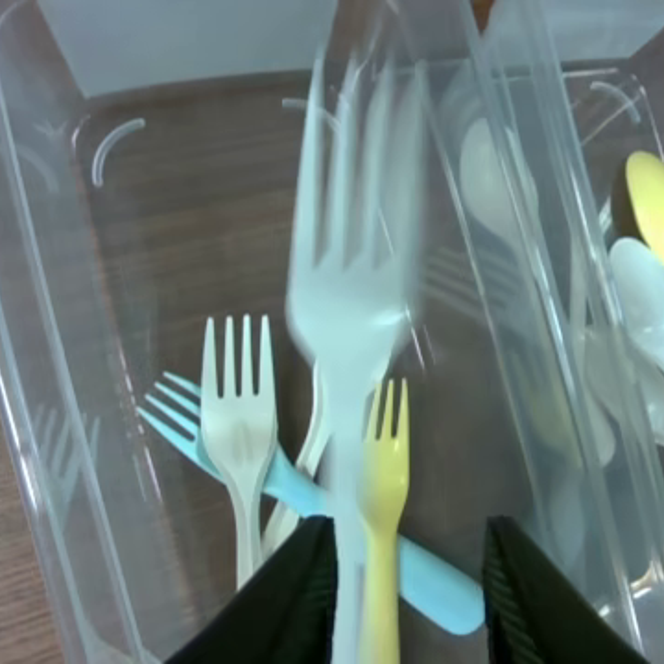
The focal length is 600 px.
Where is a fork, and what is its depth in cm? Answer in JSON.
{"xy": [240, 412], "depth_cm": 22.6}
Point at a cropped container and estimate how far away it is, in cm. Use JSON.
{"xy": [113, 107], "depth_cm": 23.0}
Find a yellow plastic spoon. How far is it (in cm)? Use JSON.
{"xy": [659, 194], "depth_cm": 28.7}
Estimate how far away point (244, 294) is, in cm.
23.8
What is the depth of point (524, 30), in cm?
24.6
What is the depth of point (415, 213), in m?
0.26
